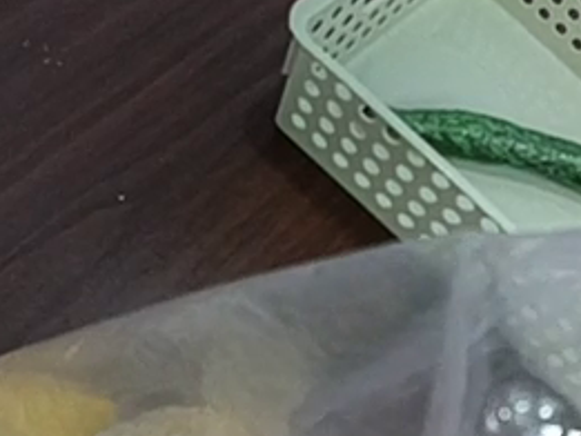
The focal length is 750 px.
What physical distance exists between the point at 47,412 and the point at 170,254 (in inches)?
4.94

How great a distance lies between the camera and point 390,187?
0.359 m

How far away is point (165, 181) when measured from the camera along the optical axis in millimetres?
374

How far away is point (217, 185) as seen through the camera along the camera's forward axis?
0.380 metres

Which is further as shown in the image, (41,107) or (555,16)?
(555,16)

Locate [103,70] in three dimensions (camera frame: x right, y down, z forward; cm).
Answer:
(-10.2, -8.0, 39.4)

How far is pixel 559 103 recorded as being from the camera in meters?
0.453

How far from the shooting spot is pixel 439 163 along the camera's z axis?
0.323 meters

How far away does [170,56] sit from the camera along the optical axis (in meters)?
0.407

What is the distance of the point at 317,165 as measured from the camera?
39.7 cm

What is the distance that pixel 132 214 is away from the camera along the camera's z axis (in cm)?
36.3

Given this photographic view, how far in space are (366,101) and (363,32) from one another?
0.101 meters

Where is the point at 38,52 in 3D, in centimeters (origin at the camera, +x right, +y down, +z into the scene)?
(-13.9, -9.1, 39.1)

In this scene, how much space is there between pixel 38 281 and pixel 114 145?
0.081 m

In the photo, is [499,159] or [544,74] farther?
[544,74]

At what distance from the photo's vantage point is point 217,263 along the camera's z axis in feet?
1.185

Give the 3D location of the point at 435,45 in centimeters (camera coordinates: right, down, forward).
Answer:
(8.7, -10.7, 44.9)

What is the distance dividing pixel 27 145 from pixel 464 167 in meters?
0.236

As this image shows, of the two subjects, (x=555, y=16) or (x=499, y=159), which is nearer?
(x=499, y=159)

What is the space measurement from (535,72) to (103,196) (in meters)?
0.280

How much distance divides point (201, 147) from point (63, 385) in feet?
0.543
